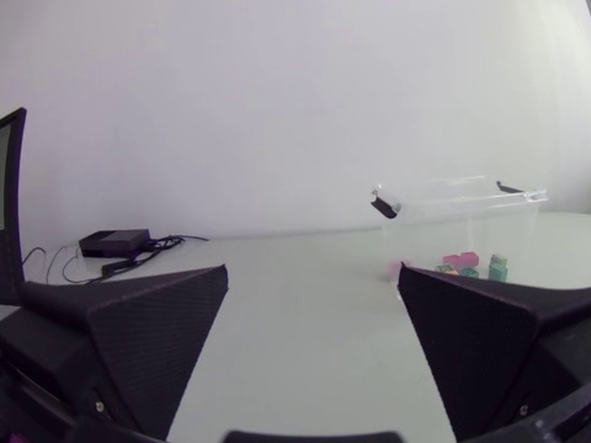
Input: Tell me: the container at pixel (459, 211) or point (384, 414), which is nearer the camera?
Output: point (384, 414)
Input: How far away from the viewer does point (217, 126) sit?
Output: 75.9 cm
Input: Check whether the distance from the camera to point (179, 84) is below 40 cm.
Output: no
